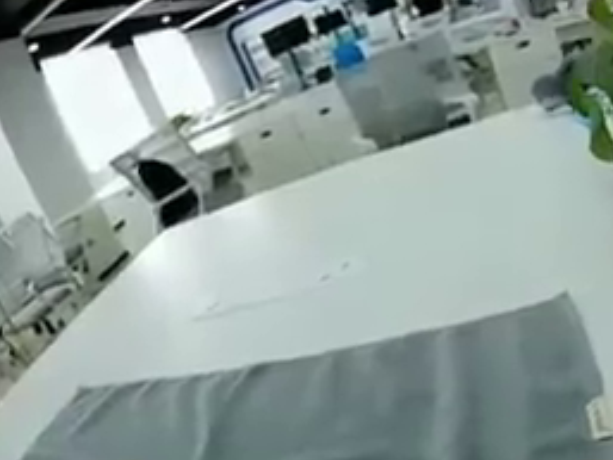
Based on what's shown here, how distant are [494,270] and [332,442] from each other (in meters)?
0.268

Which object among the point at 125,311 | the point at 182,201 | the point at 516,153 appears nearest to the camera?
the point at 516,153

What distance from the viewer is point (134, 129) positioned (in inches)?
240.09

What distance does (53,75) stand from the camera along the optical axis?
5.288m

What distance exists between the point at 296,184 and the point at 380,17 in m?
2.752

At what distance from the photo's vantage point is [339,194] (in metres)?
1.047

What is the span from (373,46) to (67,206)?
3178 mm

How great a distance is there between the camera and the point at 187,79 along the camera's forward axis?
632.6 centimetres

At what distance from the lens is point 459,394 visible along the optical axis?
39.1 cm

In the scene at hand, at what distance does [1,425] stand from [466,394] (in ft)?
2.573

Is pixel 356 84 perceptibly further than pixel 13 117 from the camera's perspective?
No

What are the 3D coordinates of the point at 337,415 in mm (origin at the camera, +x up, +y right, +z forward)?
(-168, 26, 435)

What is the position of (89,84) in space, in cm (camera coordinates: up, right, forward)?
(182.0, -272.0, 572.1)

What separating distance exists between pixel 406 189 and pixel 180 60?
6.107 m

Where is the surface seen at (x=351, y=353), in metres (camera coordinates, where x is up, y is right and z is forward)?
(-0.129, 0.047, 0.515)

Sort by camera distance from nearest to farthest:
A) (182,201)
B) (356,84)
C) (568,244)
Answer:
(568,244), (356,84), (182,201)

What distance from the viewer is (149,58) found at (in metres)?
5.864

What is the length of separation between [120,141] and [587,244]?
6.099 meters

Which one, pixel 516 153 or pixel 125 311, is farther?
pixel 125 311

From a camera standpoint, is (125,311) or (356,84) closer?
(125,311)

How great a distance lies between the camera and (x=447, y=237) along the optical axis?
665mm

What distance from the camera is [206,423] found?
0.505m

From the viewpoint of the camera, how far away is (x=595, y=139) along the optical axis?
0.568m
